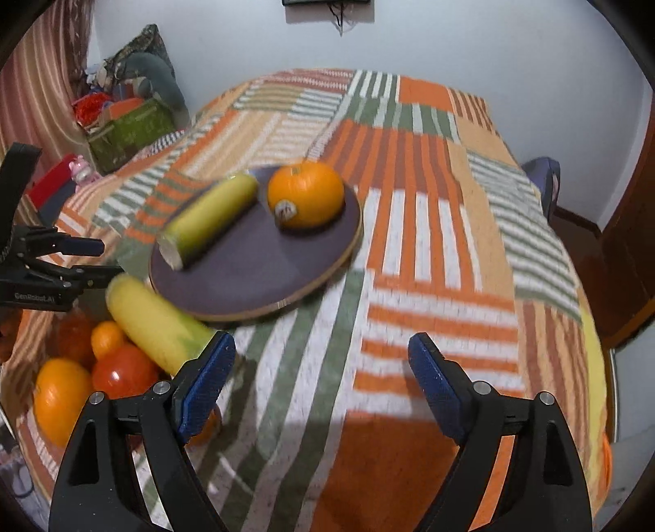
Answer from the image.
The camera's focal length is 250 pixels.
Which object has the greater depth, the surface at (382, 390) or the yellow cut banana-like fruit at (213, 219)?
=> It would be the yellow cut banana-like fruit at (213, 219).
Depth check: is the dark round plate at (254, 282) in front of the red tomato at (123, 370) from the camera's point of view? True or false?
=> False.
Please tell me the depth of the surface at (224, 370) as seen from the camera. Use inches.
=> That's 3.7 in.
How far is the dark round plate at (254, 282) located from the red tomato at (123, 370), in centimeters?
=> My estimate is 10.8 cm.
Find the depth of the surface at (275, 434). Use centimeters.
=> About 10.9 cm.
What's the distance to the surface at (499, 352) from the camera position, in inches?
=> About 5.2 in from the camera.
